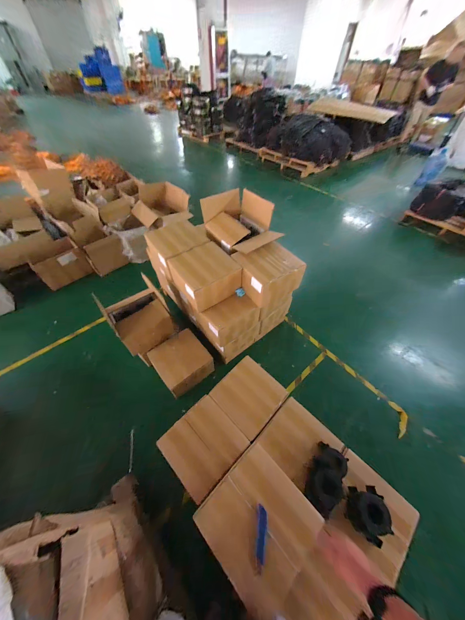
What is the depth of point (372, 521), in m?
0.769
